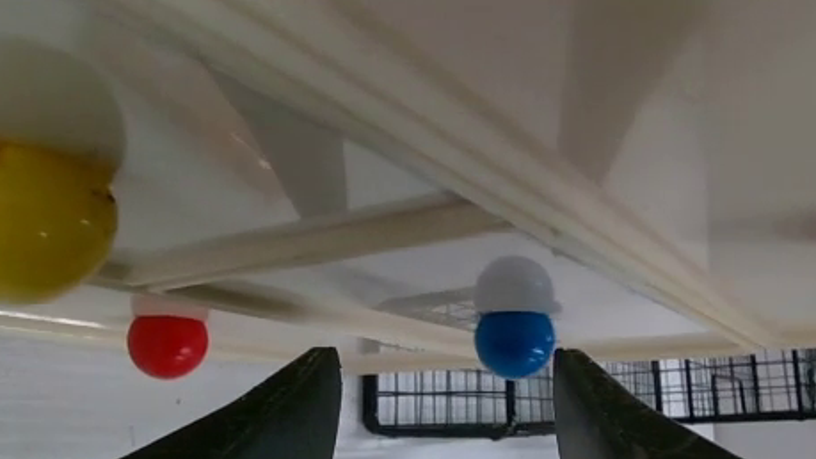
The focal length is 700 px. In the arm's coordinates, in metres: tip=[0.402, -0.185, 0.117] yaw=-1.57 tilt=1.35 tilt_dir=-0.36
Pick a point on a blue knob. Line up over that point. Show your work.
Blue knob: pixel (514, 340)
Spot straight below the gripper: (131, 393)
Error right in the picture ≈ 0.014 m
Error up in the picture ≈ 0.006 m
Picture right, in the arm's axes = (cos(yaw), sin(yaw)) = (cos(-1.57), sin(-1.57)) = (0.001, -1.000)
Picture up, in the arm's axes = (-sin(yaw), cos(yaw)) = (1.000, 0.001)
Move = error right · picture right + error up · picture up = 0.014 · (0.001, -1.000) + 0.006 · (1.000, 0.001) = (0.006, -0.014) m
Target = tip + move = (0.402, -0.185) + (0.006, -0.014) = (0.408, -0.199) m
Distance to move = √(0.006² + (-0.014)²) = 0.015 m
Lined up before the move (within 0.02 m)? 0.015 < 0.02, so yes
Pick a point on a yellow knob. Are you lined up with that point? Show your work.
Yellow knob: pixel (9, 214)
Spot straight below the gripper: (131, 393)
Error right in the picture ≈ -0.093 m
Error up in the picture ≈ 0.002 m
Picture right, in the arm's axes = (cos(yaw), sin(yaw)) = (cos(-1.57), sin(-1.57)) = (0.001, -1.000)
Picture up, in the arm's axes = (-sin(yaw), cos(yaw)) = (1.000, 0.001)
Move = error right · picture right + error up · picture up = -0.093 · (0.001, -1.000) + 0.002 · (1.000, 0.001) = (0.002, 0.093) m
Target = tip + move = (0.402, -0.185) + (0.002, 0.093) = (0.404, -0.092) m
Distance to move = √(0.002² + 0.093²) = 0.093 m
Lined up (within 0.02 m)? 0.093 ≥ 0.02, so no
